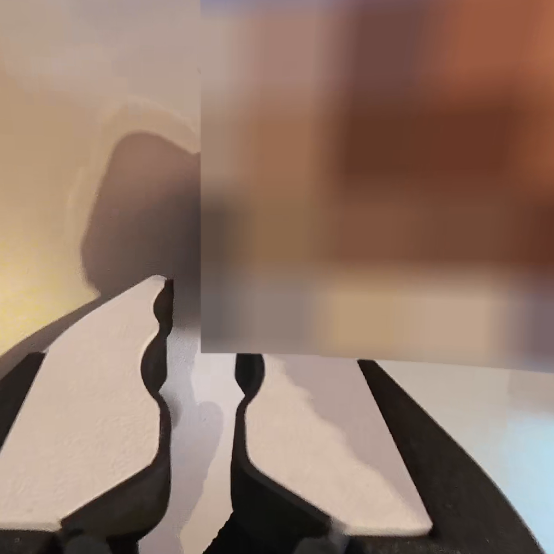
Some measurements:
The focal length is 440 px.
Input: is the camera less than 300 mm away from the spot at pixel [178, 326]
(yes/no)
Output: Yes
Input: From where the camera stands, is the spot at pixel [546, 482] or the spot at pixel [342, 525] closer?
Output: spot at pixel [342, 525]
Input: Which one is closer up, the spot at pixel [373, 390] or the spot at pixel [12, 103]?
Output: spot at pixel [373, 390]
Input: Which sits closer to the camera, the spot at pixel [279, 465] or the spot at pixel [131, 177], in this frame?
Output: spot at pixel [279, 465]
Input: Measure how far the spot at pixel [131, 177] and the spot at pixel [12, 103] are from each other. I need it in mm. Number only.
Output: 43
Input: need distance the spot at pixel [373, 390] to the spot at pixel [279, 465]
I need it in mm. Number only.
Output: 28
